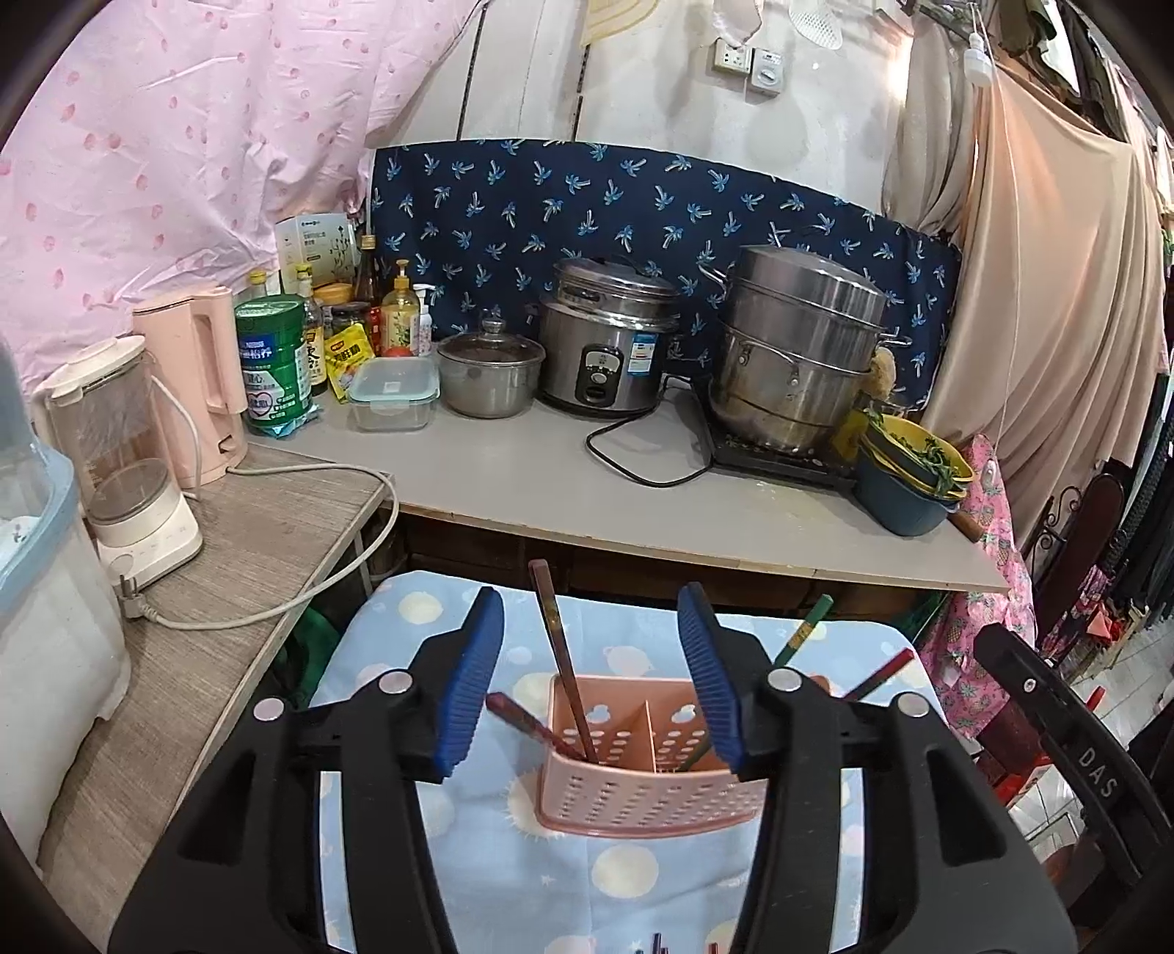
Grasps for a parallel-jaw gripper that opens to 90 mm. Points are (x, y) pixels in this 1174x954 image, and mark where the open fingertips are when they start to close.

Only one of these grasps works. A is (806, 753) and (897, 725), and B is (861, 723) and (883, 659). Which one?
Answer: B

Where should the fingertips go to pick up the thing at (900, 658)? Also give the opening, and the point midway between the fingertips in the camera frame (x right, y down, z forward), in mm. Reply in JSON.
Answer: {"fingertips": [[862, 669], [881, 711]], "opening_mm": 30, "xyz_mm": [151, 114, 186]}

